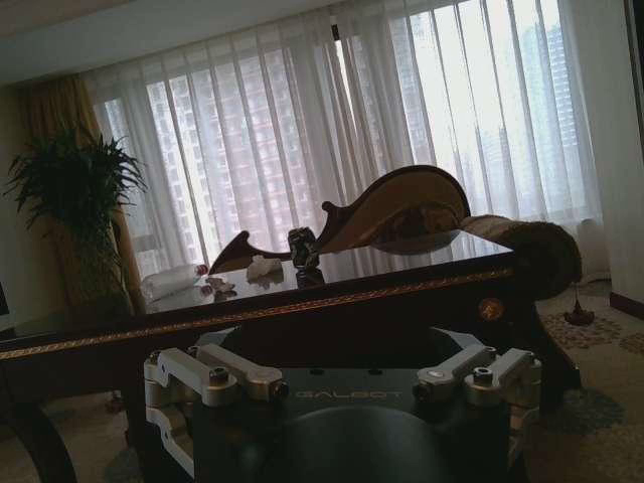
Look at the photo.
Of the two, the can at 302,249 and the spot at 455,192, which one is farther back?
My answer is the spot at 455,192.
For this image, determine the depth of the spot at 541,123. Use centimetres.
It's roughly 272.8 centimetres from the lens.
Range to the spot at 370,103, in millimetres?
It's roughly 2867 millimetres from the lens.
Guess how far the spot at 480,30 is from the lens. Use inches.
107.2 inches.
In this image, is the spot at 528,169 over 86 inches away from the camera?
Yep
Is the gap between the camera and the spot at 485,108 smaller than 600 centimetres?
Yep
